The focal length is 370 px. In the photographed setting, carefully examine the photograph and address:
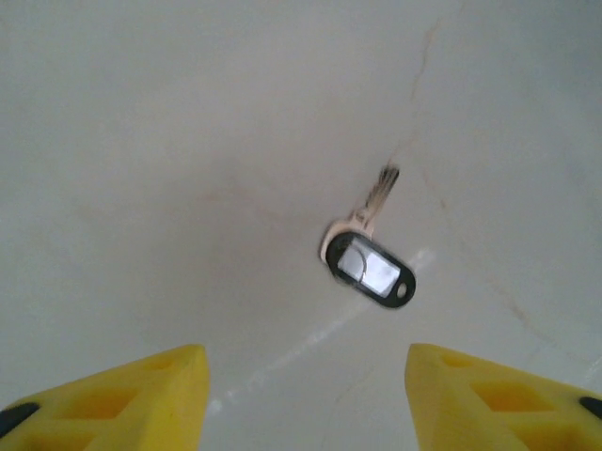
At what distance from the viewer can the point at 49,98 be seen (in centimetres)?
13.2

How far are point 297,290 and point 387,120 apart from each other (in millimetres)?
86

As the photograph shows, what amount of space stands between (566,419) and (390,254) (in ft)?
0.377

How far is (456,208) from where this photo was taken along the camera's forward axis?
179 mm

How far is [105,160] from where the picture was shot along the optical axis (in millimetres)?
138

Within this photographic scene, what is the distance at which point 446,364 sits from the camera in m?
0.077

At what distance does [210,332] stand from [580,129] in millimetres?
212

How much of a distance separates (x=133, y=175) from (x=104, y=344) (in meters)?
0.067

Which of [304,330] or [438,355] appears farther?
[304,330]

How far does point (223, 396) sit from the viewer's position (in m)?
0.158

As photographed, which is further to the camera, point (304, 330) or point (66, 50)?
point (304, 330)

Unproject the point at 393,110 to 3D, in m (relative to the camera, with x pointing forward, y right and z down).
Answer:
(0.166, 0.041, -0.052)

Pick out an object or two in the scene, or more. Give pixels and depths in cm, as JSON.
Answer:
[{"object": "black oval tag", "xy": [372, 266], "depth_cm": 17.0}]

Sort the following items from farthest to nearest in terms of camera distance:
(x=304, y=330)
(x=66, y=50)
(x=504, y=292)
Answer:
1. (x=504, y=292)
2. (x=304, y=330)
3. (x=66, y=50)

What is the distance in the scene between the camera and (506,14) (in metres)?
0.176

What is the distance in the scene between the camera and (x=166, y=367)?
78mm

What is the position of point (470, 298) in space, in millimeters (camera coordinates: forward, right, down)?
(185, 85, 37)

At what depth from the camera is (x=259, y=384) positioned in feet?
0.530
